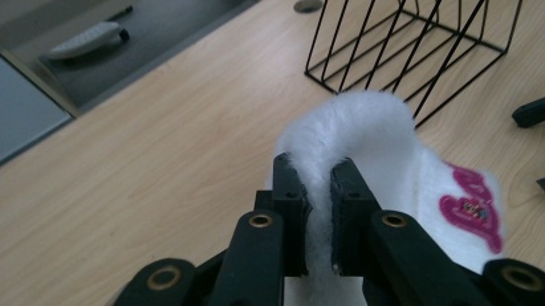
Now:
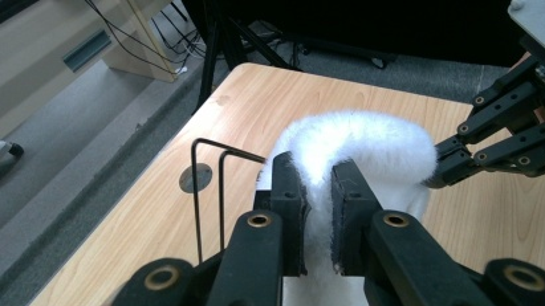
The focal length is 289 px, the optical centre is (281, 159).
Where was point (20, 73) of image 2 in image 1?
out of view
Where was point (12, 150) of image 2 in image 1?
[121, 33]
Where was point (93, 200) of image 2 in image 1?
hidden
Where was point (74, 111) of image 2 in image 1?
[174, 13]
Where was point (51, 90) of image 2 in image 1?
out of view
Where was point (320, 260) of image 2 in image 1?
moved
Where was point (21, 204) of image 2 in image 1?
[122, 77]
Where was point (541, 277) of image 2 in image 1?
on the gripper
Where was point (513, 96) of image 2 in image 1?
moved
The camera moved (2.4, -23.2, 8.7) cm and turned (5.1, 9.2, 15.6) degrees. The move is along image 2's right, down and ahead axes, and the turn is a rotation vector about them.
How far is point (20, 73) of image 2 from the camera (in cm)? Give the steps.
Match in image 1: out of view, so can't triangulate
Depth ≈ 101.4 cm
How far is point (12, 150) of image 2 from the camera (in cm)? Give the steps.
Match in image 1: (121, 33)
Lens distortion: small
With the camera's turn undone = (121, 33) rotated by (-5.1, -9.2, -15.6) degrees = (32, 107)
Parallax in y = 107 - 150 = -43 px
Pixels from centre = 107 - 159 = -52 px
Depth = (focal length * move down - pixels from centre * move ahead) / parallax = (289 * (-23.2) - (-52) * 8.7) / (-43) = (-6704.8 - (-452.4)) / (-43) = -6252.4 / (-43) = 145.4 cm
